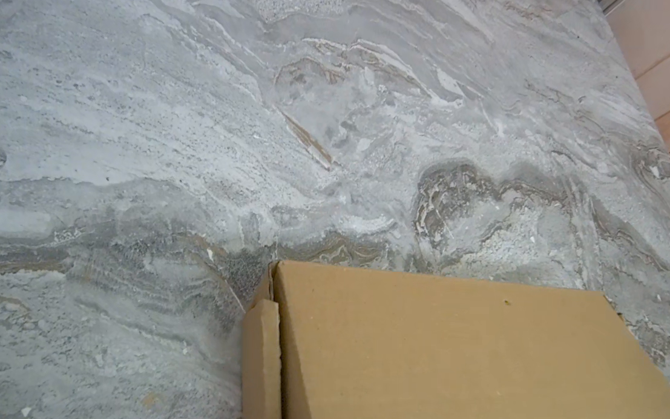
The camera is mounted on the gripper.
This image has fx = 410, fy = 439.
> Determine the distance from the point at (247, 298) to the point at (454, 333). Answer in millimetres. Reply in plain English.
The actual distance between the point at (247, 298) and the point at (454, 333) is close to 119 mm.
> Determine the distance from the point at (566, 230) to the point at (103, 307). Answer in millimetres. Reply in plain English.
The actual distance between the point at (566, 230) and the point at (103, 307) is close to 417 mm.
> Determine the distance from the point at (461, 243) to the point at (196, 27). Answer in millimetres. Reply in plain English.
The actual distance between the point at (461, 243) and the point at (196, 27) is close to 252 mm.
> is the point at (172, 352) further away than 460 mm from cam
no
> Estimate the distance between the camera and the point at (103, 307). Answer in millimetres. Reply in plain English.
In camera coordinates, the point at (103, 307) has a depth of 200 mm.
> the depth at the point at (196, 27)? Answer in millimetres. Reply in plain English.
From where the picture was taken, the point at (196, 27) is about 301 mm away.
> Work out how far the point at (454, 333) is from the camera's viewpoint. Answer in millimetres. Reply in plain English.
From the viewpoint of this photo, the point at (454, 333) is 216 mm away.
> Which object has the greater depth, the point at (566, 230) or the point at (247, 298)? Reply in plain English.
Between the point at (566, 230) and the point at (247, 298), the one lying at greater depth is the point at (566, 230).
